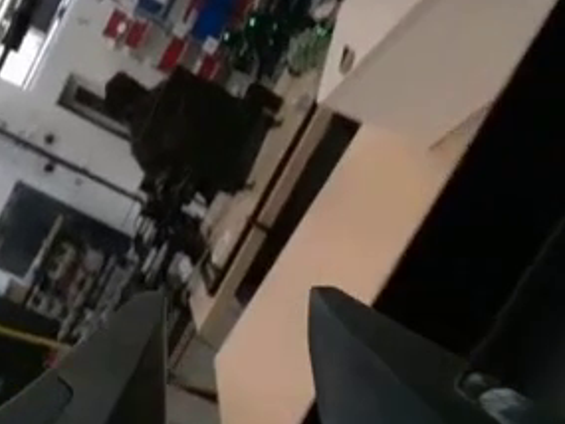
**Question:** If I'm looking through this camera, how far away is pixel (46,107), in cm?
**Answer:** Approximately 451.0 cm.

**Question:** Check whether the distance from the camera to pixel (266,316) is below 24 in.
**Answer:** no

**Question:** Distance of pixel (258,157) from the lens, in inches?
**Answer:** 89.4 in.

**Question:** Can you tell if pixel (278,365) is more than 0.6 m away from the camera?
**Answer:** yes

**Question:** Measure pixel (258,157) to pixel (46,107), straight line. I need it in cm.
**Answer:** I'd say 283.7 cm.

